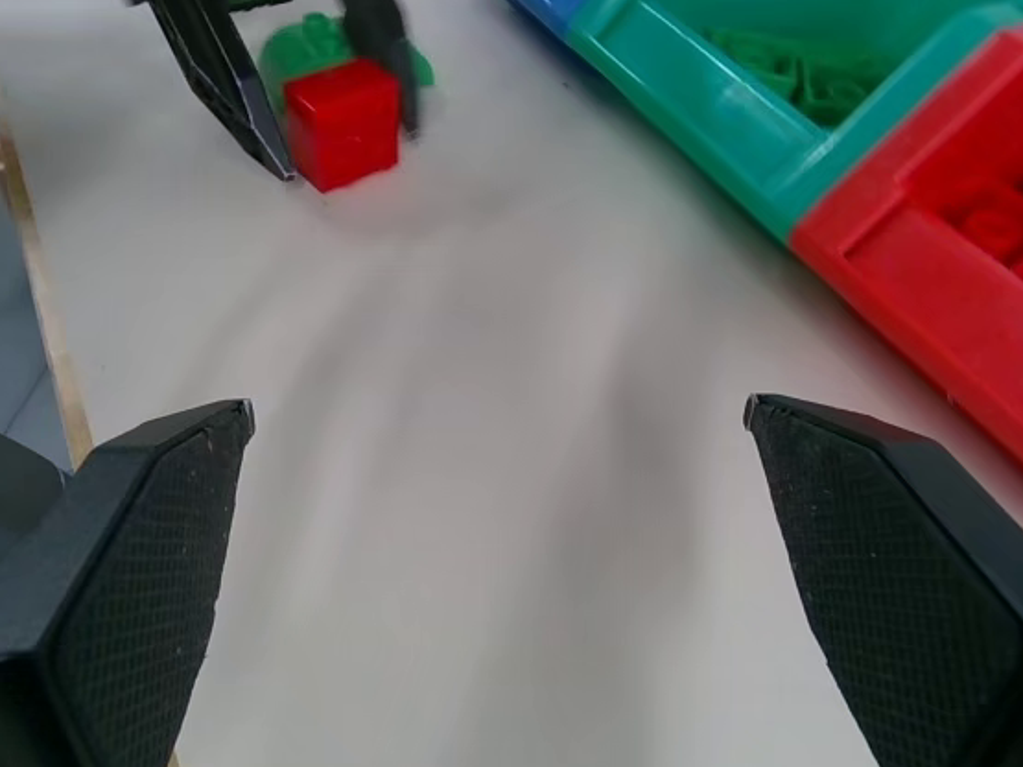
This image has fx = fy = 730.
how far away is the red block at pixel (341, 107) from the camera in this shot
21.9 centimetres
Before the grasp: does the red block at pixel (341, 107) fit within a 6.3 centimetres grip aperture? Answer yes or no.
Yes
